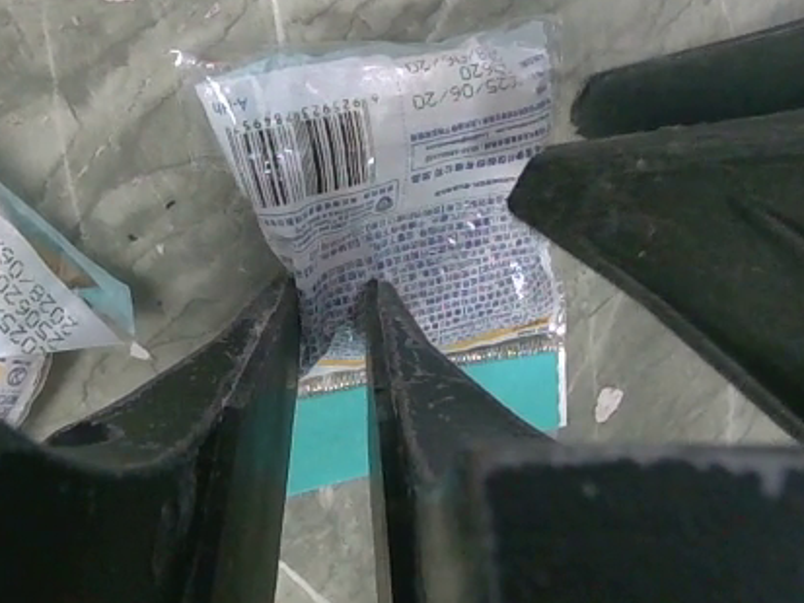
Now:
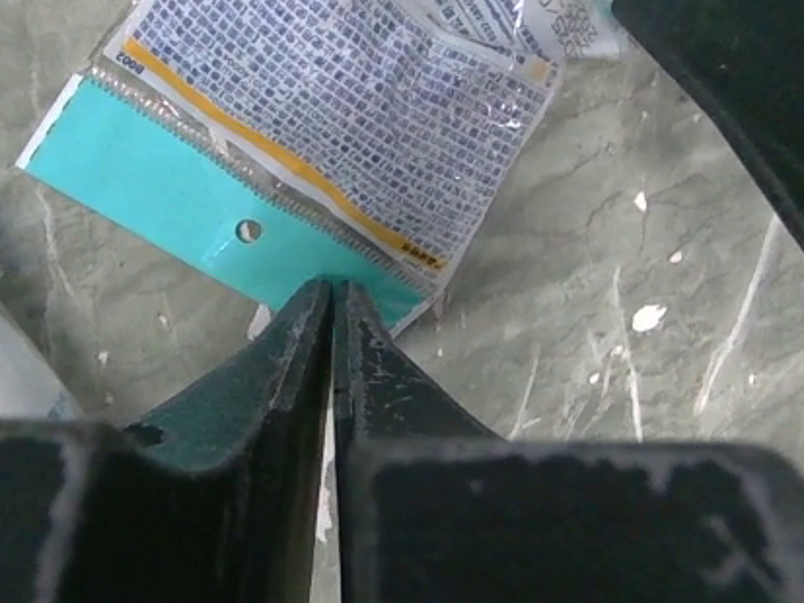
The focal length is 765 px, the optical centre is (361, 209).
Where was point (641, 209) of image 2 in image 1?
[142, 359]
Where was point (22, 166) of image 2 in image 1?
out of view
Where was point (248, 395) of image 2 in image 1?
on the gripper
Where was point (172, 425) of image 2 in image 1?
on the gripper
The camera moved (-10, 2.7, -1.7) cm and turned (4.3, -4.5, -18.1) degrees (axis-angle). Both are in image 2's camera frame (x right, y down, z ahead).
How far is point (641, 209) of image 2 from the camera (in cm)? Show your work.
Match in image 1: (142, 359)
Lens distortion: small
Without the rotation = (142, 359) rotated by (-4.3, 4.5, 18.1) degrees = (158, 349)
Disparity in x = 158 - 641 = -483 px
Pixels from centre = 158 - 361 = -203 px
Depth = (focal length * move right - pixels from centre * move ahead) / disparity = (765 * (-10) - (-203) * (-1.7)) / (-483) = (-7650 - 345.1) / (-483) = -7995.1 / (-483) = 16.6 cm
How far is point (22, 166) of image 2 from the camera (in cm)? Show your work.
Match in image 1: out of view, so can't triangulate
Depth by eye: about 13.1 cm
